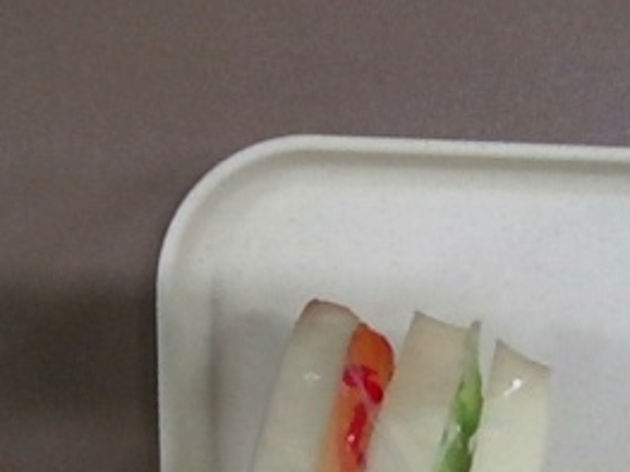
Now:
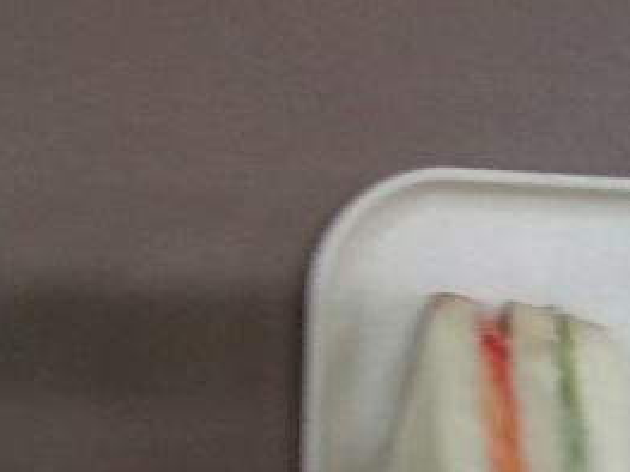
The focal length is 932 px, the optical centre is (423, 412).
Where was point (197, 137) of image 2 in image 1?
[24, 109]
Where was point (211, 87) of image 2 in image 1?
[38, 50]
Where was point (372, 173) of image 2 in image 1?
[230, 146]
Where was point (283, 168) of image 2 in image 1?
[127, 143]
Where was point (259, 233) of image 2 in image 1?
[102, 219]
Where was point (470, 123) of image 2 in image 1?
[340, 86]
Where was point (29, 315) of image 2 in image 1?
out of view
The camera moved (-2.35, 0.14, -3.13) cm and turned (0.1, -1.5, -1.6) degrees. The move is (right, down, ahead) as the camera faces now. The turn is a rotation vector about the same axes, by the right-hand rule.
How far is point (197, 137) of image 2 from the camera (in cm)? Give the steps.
In image 1: (24, 109)
Lens distortion: small
With the camera's turn undone = (24, 109) rotated by (-0.1, 1.5, 1.6) degrees = (61, 103)
Shift in x = 61 - 197 = -136 px
Pixels from centre = 61 - 423 = -362 px
Depth = (focal length × move right - pixels from centre × move ahead) / shift = (932 × (-2.35) - (-362) × (-3.13)) / (-136) = (-2190.2 - 1133.06) / (-136) = -3323.26 / (-136) = 24.4 cm
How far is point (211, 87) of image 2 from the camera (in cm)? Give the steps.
In image 1: (38, 50)
Lens distortion: small
With the camera's turn undone = (38, 50) rotated by (-0.1, 1.5, 1.6) degrees = (77, 45)
Shift in x = 77 - 211 = -134 px
Pixels from centre = 77 - 423 = -346 px
Depth = (focal length × move right - pixels from centre × move ahead) / shift = (932 × (-2.35) - (-346) × (-3.13)) / (-134) = (-2190.2 - 1082.98) / (-134) = -3273.18 / (-134) = 24.4 cm
